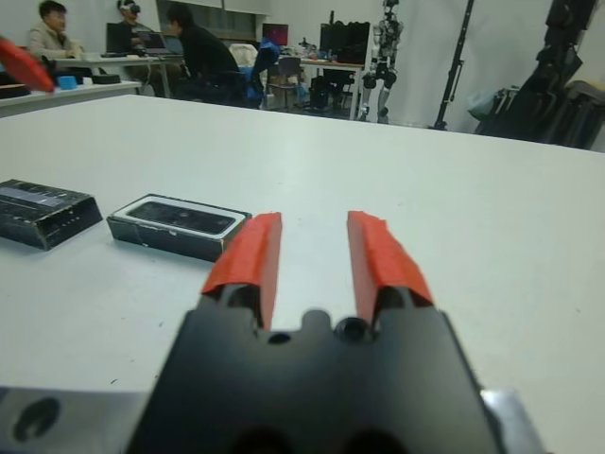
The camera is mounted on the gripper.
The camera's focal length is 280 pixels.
Which object, the surface at (78, 202) or the surface at (399, 183), has more distance to the camera? The surface at (399, 183)
Compute the depth of the surface at (141, 254) in camera coordinates. Answer in cm. 21.7 centimetres
how far behind the surface at (50, 337), depth-wise, is the surface at (410, 61)? Answer in cm. 235.7 centimetres
